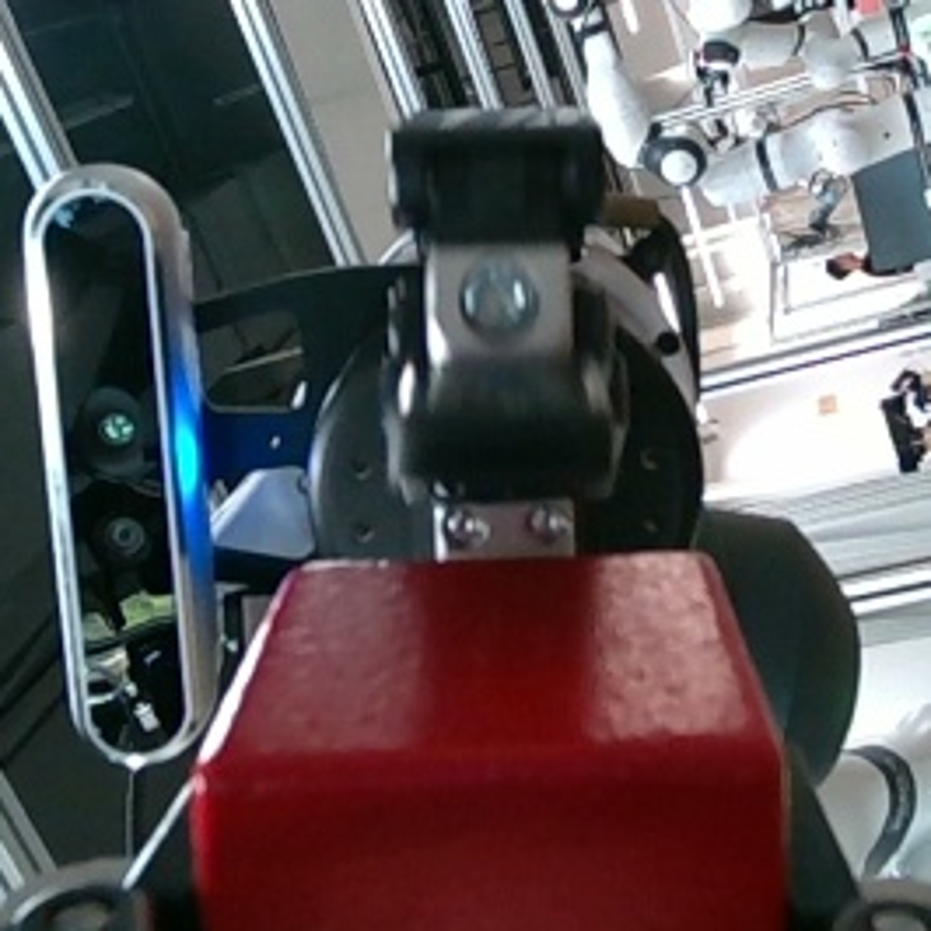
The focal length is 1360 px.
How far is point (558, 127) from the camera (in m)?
0.166
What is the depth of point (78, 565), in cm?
24.0
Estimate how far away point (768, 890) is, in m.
0.116
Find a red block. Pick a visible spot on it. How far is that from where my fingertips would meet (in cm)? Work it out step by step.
Where the fingertips would meet: pixel (521, 799), depth ≈ 16.4 cm
Red block: pixel (488, 810), depth ≈ 11.3 cm
Forward = object depth − fingertip depth = 11.3 − 16.4 = -5.1 cm
Right of the fingertips ≈ 0.1 cm
Down from the fingertips ≈ -1.8 cm
Straight-line distance = √(forward² + right² + down²) = √((-5.1)² + 0.1² + (-1.8)²) = 5.4 cm
